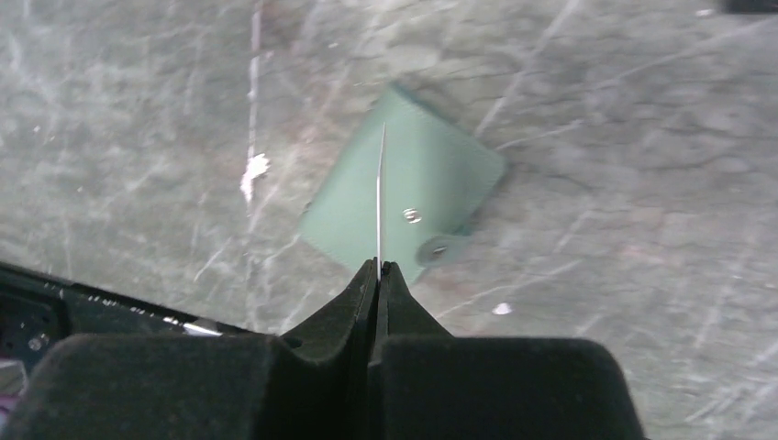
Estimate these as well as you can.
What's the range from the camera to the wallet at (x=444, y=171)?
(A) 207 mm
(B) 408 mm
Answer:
A
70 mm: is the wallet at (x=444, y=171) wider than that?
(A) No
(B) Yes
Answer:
B
